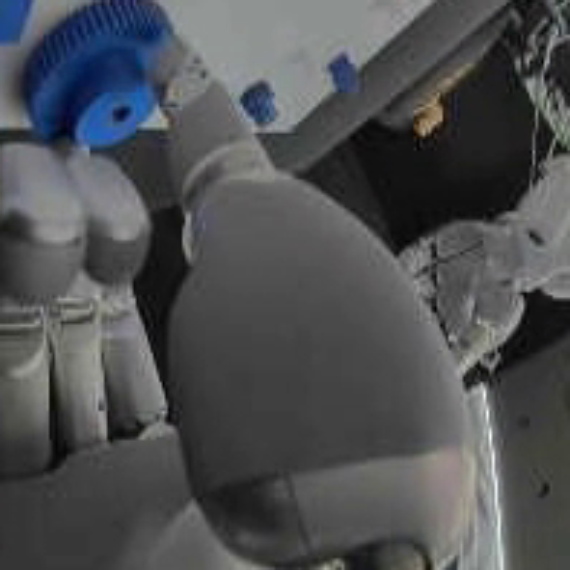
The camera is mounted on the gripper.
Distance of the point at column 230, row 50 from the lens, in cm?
17.6 cm.

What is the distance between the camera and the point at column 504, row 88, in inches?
96.6 in.

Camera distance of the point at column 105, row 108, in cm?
11.1 cm.

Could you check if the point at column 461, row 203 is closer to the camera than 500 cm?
Yes.

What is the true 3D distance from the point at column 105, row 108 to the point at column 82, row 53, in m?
0.018 m.

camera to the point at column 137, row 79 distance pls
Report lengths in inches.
4.4 in.

